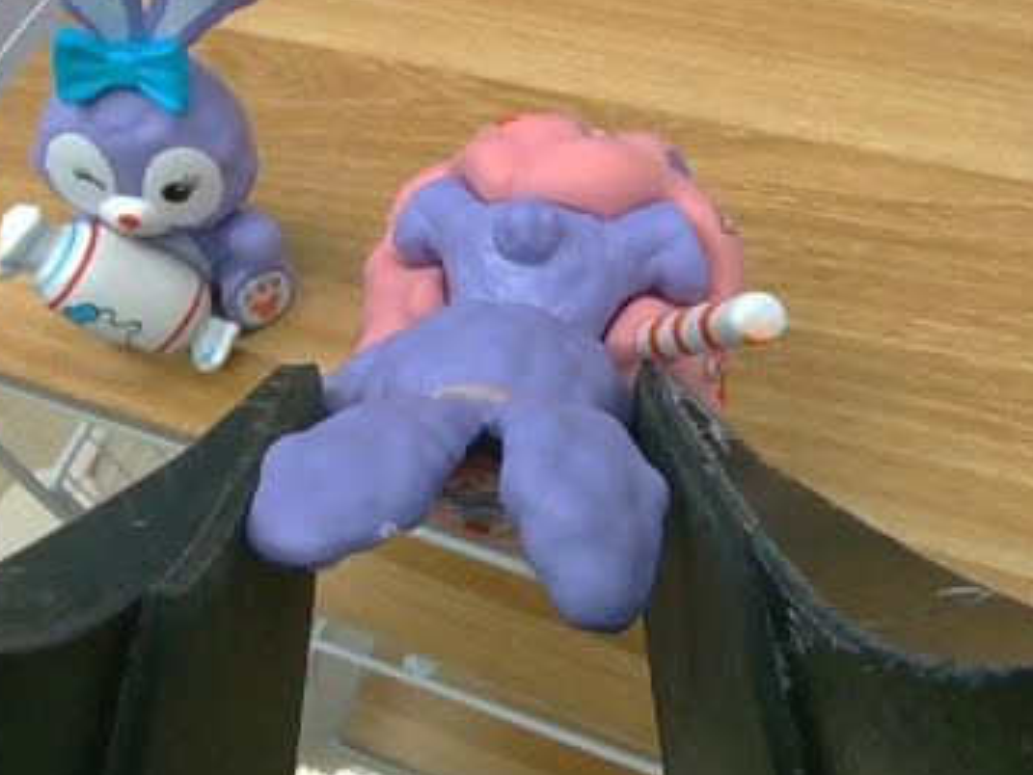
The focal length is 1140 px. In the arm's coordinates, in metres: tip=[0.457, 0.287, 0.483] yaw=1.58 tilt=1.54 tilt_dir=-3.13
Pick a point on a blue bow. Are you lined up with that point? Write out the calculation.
Blue bow: pixel (96, 65)
Where the gripper would land if lowered vertically: (478, 391)
Offset right in the picture ≈ -0.057 m
Offset up in the picture ≈ 0.052 m
Picture right, in the arm's axes = (cos(yaw), sin(yaw)) = (cos(1.58), sin(1.58)) = (-0.009, 1.000)
Picture up, in the arm's axes = (-sin(yaw), cos(yaw)) = (-1.000, -0.009)
Move = offset right · picture right + offset up · picture up = -0.057 · (-0.009, 1.000) + 0.052 · (-1.000, -0.009) = (-0.051, -0.057) m
Target = tip + move = (0.457, 0.287) + (-0.051, -0.057) = (0.406, 0.230) m
Length of the move = √((-0.051)² + (-0.057)²) = 0.076 m
Lined up (within 0.02 m)? 0.076 ≥ 0.02, so no
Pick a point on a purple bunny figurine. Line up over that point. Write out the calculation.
Purple bunny figurine: pixel (149, 148)
Where the gripper would land if lowered vertically: (478, 391)
Offset right in the picture ≈ -0.053 m
Offset up in the picture ≈ 0.046 m
Picture right, in the arm's axes = (cos(yaw), sin(yaw)) = (cos(1.58), sin(1.58)) = (-0.009, 1.000)
Picture up, in the arm's axes = (-sin(yaw), cos(yaw)) = (-1.000, -0.009)
Move = offset right · picture right + offset up · picture up = -0.053 · (-0.009, 1.000) + 0.046 · (-1.000, -0.009) = (-0.046, -0.053) m
Target = tip + move = (0.457, 0.287) + (-0.046, -0.053) = (0.411, 0.234) m
Length of the move = √((-0.046)² + (-0.053)²) = 0.070 m
Lined up already (within 0.02 m)? 0.070 ≥ 0.02, so no
